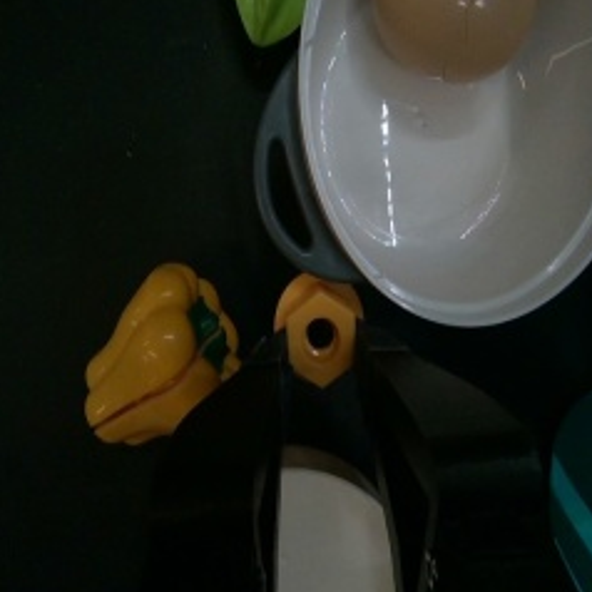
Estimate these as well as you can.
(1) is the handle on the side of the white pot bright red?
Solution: no, it's grey
(2) Using depth, how far is the yellow pepper at (x=152, y=354) from the white pot at (x=456, y=155) (inches)? Number only.
Solution: 5.5
(3) Between the surface at (x=113, y=212) and the surface at (x=560, y=230), what's the distance (inches)? Number only.
Solution: 7.2
(4) How far back from the lens is the surface at (x=506, y=31) (inches)? Number only.
Solution: 5.4
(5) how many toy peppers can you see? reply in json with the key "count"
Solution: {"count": 1}
(6) Report the depth value at the yellow pepper at (x=152, y=354). [inches] Number only.
Solution: 5.4
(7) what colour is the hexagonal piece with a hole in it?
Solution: it's a yellowy orange.
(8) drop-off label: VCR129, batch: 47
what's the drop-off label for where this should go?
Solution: it's VCR129
